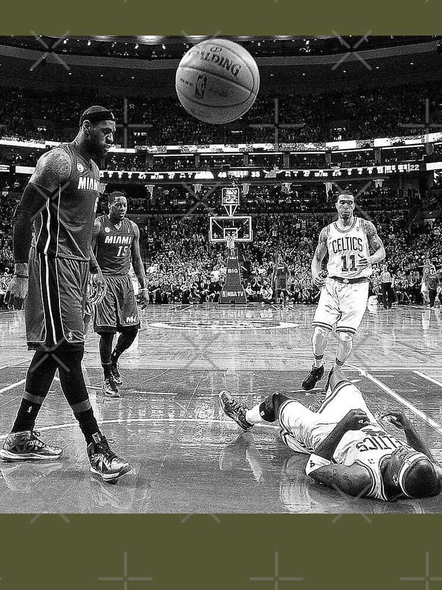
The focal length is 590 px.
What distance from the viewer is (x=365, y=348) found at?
8.32 metres

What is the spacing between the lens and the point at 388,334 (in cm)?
1025

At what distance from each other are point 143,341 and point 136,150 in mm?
25779

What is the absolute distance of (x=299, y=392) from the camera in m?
5.28

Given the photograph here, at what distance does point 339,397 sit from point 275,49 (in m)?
29.6

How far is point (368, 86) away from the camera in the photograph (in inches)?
1270

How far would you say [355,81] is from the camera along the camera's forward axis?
1268 inches

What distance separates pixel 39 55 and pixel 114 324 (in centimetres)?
2685

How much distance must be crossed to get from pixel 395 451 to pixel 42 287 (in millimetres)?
1883

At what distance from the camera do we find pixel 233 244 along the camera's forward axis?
2372 centimetres

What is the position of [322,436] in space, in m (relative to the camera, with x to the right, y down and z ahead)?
(0.51, 0.72, 3.00)

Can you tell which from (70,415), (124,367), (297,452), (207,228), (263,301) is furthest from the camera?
(207,228)

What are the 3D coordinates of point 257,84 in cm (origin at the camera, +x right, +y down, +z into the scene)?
(28, -163, 457)

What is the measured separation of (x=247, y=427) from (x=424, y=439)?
1.05 metres

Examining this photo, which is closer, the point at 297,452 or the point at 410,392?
the point at 297,452

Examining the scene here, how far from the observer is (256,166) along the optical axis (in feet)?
104

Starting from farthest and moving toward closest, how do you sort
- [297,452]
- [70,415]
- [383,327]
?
[383,327] → [70,415] → [297,452]

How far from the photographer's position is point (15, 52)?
27500mm

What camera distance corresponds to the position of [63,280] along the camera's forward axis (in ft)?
10.0

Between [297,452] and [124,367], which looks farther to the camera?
[124,367]

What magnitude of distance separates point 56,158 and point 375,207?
28.9 meters

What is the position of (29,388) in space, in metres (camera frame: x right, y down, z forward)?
(-1.04, 0.51, 3.20)

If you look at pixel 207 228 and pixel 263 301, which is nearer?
pixel 263 301
